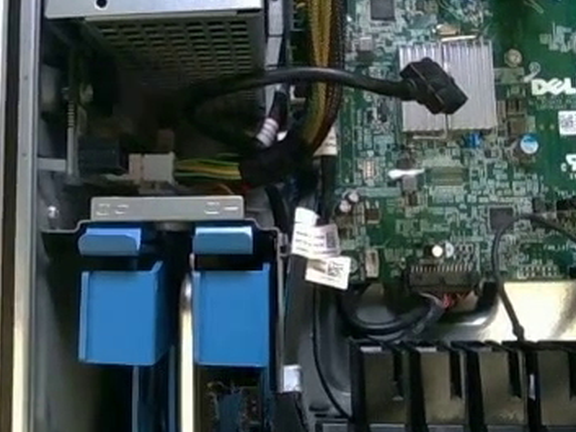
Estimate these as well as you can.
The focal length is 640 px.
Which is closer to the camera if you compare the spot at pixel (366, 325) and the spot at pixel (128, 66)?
The spot at pixel (128, 66)
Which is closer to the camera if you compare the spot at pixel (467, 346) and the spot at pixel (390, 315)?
The spot at pixel (467, 346)
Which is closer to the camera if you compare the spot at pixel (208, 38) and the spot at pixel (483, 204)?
The spot at pixel (208, 38)
